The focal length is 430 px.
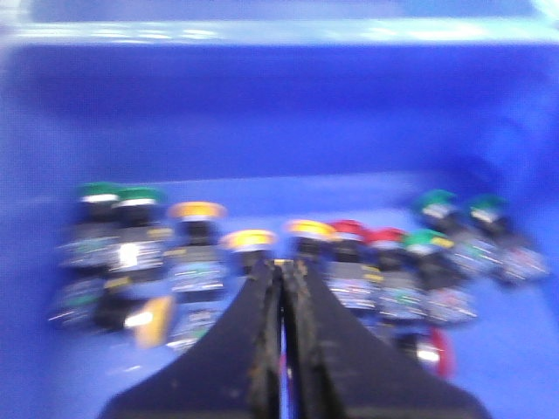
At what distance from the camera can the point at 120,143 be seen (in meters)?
0.349

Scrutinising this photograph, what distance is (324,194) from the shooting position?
0.408m

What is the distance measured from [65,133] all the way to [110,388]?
0.619 ft

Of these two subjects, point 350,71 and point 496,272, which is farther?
point 496,272

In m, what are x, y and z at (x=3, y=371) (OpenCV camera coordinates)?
(-0.160, 0.104, 0.251)

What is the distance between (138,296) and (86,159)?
12.3 centimetres

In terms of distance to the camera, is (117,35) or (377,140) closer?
(117,35)

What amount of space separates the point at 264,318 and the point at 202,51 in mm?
240

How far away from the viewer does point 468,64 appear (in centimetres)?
31.8

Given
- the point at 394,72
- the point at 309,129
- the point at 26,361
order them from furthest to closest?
the point at 309,129 > the point at 394,72 > the point at 26,361

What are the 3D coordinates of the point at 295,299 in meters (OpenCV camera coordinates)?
(0.003, 0.023, 0.093)

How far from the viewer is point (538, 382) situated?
1.081ft

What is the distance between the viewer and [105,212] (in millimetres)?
348

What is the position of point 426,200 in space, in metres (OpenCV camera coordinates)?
(0.134, 0.008, 0.395)

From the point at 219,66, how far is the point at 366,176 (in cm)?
18.8

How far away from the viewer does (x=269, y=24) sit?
293mm

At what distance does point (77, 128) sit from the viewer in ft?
1.086

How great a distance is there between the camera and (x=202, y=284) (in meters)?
0.327

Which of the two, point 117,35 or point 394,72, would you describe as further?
point 394,72

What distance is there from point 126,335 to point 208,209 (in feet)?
0.365

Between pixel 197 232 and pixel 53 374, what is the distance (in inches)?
5.44

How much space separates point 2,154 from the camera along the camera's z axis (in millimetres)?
263

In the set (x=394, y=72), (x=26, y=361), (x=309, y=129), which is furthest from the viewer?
(x=309, y=129)
